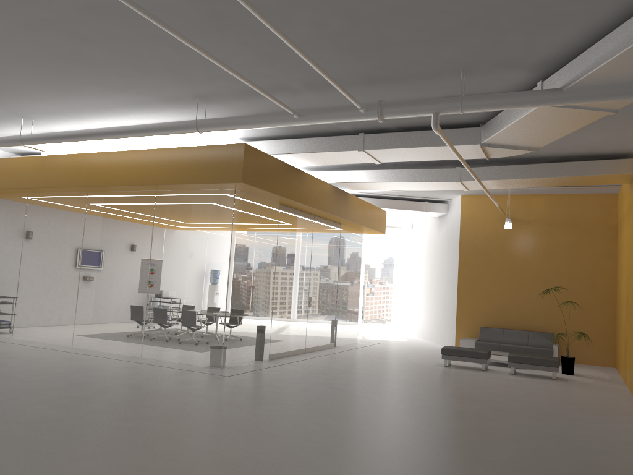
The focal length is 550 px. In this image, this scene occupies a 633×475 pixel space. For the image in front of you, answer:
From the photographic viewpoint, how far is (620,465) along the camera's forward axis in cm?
554

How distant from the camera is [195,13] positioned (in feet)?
19.8

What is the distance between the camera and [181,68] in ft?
25.1

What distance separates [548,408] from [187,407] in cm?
527

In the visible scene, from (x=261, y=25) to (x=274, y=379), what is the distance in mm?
5627

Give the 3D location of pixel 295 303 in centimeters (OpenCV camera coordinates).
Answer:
(-48, 149, 1243)

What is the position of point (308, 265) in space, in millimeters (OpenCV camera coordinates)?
(-184, 654, 13029)

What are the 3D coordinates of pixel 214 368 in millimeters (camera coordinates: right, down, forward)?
(-1849, 2363, 9908)

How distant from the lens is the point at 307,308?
42.7ft

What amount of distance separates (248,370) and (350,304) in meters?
5.94

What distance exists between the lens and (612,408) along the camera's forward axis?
8530 mm

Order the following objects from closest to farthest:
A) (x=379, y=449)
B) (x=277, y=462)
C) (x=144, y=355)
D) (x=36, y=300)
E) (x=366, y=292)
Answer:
(x=277, y=462) → (x=379, y=449) → (x=144, y=355) → (x=36, y=300) → (x=366, y=292)

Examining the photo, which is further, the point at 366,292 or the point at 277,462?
the point at 366,292

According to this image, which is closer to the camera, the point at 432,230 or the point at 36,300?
the point at 36,300

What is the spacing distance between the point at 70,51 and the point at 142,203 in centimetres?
415

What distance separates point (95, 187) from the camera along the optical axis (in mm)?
10967

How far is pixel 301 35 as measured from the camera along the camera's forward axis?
6.40m

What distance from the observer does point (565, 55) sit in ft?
21.2

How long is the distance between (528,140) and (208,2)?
17.9ft

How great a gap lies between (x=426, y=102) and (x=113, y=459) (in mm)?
5484

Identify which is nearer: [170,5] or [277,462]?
[277,462]

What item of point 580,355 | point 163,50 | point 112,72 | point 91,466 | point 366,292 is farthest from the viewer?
point 366,292

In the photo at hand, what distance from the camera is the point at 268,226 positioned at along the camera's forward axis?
1126cm
